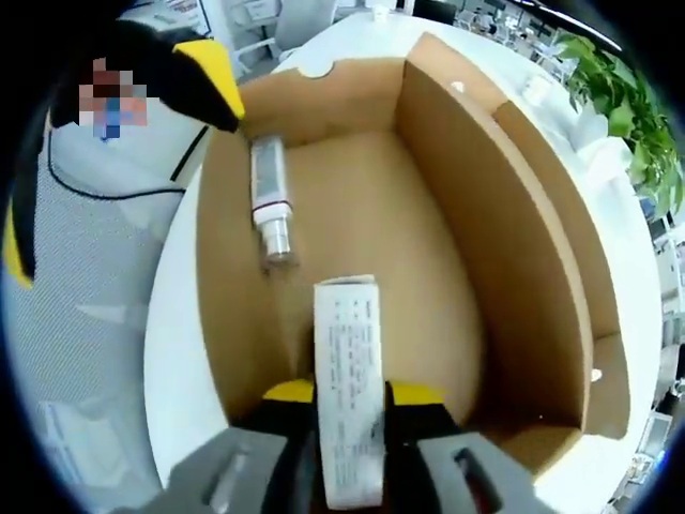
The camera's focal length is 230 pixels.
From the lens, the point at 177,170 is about 114.6cm away.
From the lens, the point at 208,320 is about 6.9cm away.
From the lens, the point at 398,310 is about 15.3cm away.
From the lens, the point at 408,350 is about 14.5cm away.
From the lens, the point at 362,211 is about 17.2cm away.
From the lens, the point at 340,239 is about 16.6cm away.
